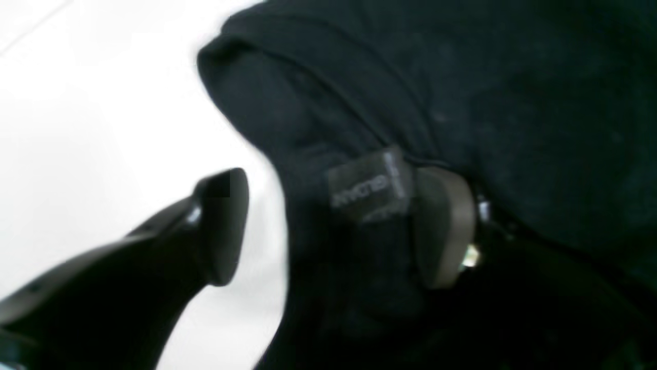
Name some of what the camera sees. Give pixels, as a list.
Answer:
- grey label (367,187)
- T-shirt (462,92)

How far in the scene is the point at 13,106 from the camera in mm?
243
